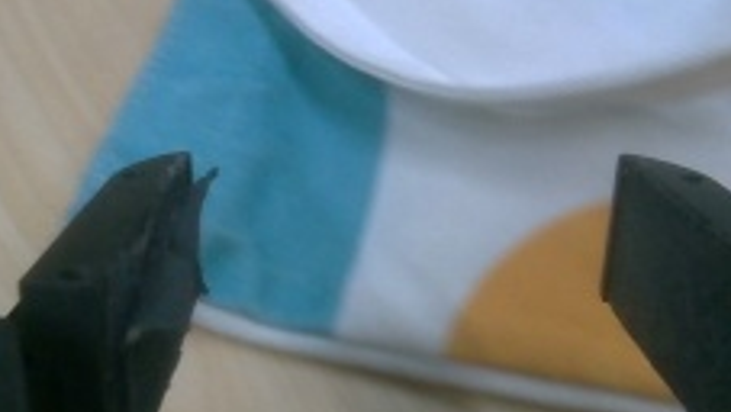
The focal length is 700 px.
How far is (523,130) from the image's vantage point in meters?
0.175

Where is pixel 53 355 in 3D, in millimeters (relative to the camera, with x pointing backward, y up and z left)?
(-67, -14, 30)

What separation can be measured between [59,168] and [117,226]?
0.101 m

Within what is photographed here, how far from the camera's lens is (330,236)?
0.527 feet

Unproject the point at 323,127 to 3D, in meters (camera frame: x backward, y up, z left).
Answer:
(-0.172, 0.020, 0.010)

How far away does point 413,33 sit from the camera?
180 mm

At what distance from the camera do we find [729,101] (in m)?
0.182

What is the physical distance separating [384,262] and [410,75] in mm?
45

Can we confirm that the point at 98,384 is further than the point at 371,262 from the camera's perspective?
No

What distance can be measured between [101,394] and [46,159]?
4.58 inches

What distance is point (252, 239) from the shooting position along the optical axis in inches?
6.23

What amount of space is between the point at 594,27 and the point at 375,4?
5.7 centimetres

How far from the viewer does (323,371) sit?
0.149 meters

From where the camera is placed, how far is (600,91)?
173 mm

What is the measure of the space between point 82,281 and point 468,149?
0.120 metres

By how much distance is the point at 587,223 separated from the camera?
0.551 ft

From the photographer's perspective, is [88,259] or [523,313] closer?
[88,259]

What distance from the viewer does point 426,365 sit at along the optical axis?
151 millimetres

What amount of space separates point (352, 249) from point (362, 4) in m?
0.067

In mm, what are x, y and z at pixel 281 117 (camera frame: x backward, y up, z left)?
(-171, 22, 21)
